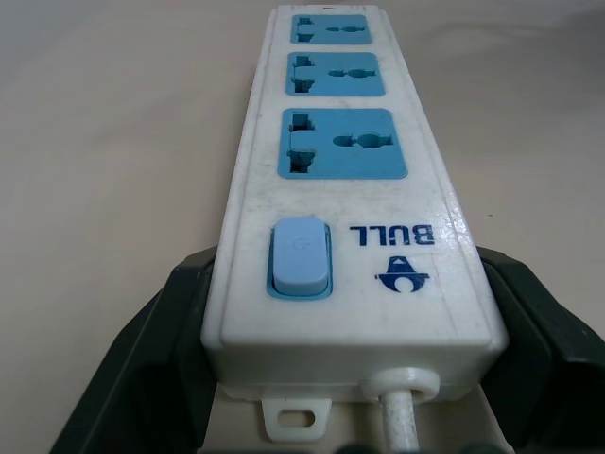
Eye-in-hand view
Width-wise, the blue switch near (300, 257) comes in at 1.1 centimetres.
